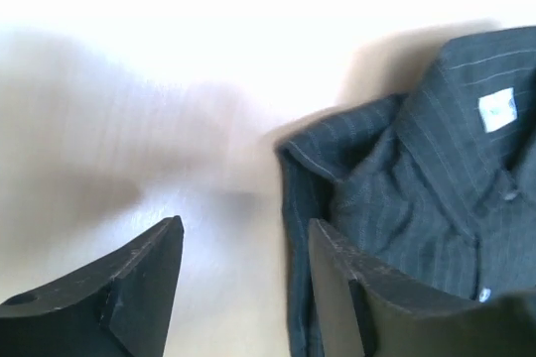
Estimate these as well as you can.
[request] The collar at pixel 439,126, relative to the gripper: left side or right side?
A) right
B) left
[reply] A)
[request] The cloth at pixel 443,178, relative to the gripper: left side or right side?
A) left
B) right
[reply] B)
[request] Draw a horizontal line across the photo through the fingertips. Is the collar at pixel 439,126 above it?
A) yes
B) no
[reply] A)
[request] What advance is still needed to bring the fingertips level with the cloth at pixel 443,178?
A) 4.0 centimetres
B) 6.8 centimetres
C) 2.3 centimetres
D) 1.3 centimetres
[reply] B)
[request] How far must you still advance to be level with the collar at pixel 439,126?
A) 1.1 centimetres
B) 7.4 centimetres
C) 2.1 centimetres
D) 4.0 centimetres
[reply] B)
